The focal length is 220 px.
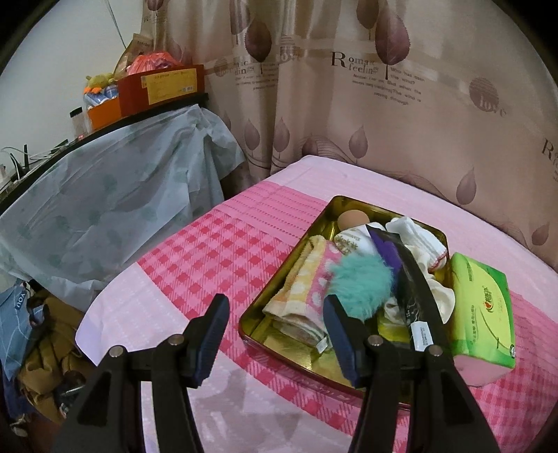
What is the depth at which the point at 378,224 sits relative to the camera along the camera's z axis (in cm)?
25.4

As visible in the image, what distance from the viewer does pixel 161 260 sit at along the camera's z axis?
0.270m

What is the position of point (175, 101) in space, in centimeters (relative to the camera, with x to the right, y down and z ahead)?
(-33.5, -46.1, 55.2)

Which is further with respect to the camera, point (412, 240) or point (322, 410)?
point (412, 240)

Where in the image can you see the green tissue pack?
(485, 307)

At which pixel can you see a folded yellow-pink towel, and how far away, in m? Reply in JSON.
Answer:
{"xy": [307, 289], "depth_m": 0.179}

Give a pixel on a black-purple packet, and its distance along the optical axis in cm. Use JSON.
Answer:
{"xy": [412, 279], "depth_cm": 15.0}

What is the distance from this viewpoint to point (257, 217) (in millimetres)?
340

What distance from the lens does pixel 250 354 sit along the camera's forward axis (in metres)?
0.178

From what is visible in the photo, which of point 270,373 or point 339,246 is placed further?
point 339,246

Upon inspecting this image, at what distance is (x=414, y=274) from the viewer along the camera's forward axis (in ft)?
0.505

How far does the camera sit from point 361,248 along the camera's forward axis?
208mm

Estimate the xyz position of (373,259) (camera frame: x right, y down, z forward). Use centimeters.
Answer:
(9.1, 2.0, 18.4)

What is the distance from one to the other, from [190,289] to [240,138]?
0.632m

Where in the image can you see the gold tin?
(279, 348)

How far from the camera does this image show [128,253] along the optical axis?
60.9 centimetres

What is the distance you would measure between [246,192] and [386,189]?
0.297m

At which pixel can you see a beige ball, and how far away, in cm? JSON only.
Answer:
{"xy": [352, 220], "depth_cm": 27.6}

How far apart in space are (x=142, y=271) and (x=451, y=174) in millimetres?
621

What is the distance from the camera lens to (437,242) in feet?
0.647

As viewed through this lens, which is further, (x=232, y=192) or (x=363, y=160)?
(x=232, y=192)

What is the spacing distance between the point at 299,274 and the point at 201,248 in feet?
0.507

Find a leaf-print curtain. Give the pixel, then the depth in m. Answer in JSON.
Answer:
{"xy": [349, 105], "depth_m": 0.422}
